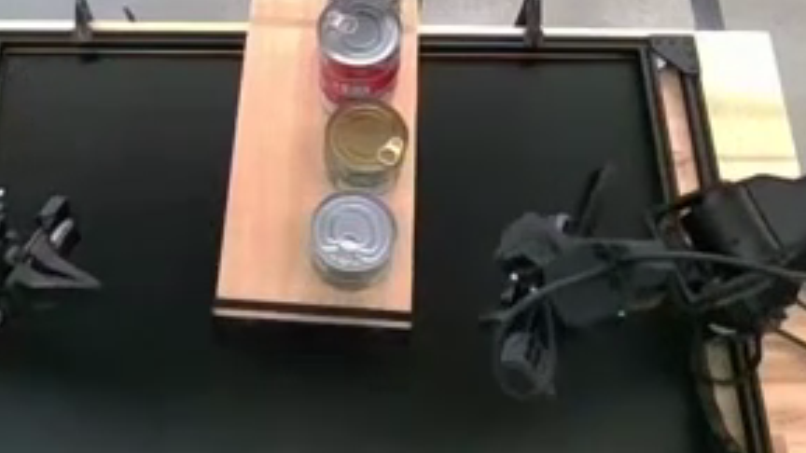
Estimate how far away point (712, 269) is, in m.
0.648
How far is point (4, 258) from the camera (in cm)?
81.4
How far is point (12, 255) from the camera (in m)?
0.825
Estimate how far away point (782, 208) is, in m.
0.639
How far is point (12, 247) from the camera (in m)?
0.818
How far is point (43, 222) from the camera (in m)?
0.853
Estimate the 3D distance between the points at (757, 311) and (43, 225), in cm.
70.5
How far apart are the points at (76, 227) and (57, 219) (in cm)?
2.4
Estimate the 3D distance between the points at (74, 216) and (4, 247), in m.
0.084
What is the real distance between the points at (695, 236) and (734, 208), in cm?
3.5
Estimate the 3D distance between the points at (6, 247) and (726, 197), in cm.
59.9
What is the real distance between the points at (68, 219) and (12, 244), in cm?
7.0
